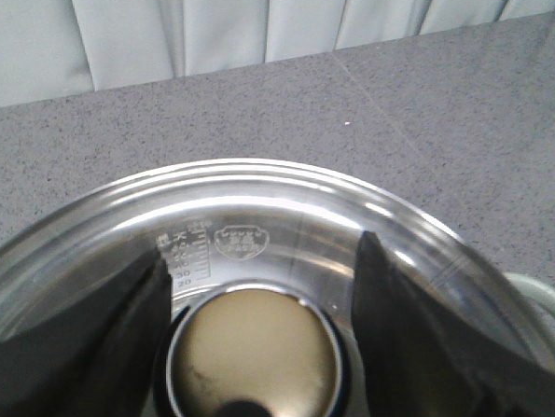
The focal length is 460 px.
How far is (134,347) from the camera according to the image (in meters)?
0.095

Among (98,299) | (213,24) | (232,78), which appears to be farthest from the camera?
(232,78)

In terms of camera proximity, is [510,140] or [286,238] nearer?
[286,238]

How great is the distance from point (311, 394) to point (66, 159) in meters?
0.364

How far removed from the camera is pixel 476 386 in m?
0.070

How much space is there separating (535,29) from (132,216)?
2.126 ft

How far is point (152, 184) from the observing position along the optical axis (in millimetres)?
212

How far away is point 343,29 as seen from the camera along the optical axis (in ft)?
1.756

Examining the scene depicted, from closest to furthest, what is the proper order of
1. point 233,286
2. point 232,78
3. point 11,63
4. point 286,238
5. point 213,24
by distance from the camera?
point 233,286 < point 286,238 < point 11,63 < point 213,24 < point 232,78

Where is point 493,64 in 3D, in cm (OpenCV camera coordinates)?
(26.6, -17.7, 56.0)

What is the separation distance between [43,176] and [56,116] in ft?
0.260

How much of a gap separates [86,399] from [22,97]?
0.442 meters

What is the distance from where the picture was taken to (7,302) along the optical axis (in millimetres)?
176

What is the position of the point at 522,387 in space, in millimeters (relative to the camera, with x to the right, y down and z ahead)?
(35, 26, 68)

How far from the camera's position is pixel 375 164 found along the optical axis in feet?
1.414

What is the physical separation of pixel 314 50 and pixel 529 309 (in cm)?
42.7

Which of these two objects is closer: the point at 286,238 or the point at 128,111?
the point at 286,238

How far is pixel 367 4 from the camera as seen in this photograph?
0.522 m

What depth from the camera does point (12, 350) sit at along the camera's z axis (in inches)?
2.82

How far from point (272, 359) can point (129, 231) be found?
12.2 centimetres

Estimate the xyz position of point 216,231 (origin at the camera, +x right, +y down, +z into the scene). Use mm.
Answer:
(-30, 11, 225)

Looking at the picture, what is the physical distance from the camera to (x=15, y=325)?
17.6cm

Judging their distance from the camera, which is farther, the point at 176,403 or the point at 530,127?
the point at 530,127
